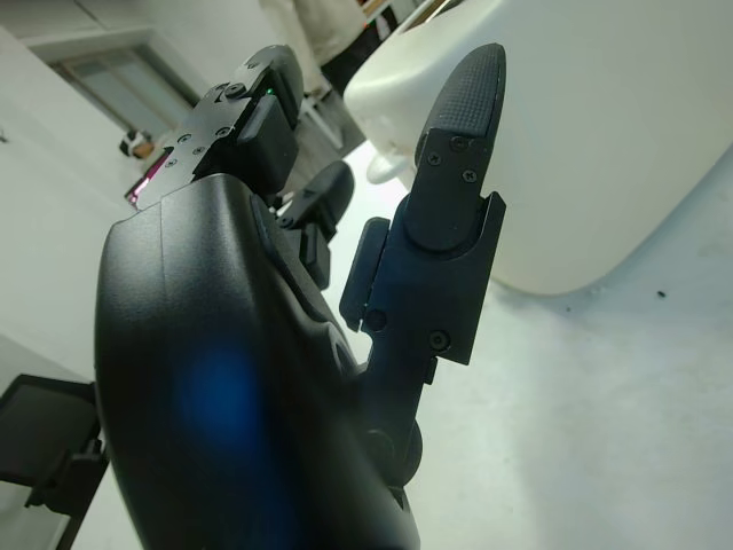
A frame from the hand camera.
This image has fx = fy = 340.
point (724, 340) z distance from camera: 13.1 centimetres
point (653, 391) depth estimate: 13.7 centimetres
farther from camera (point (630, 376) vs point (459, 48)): point (630, 376)
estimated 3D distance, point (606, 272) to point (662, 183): 4.7 centimetres
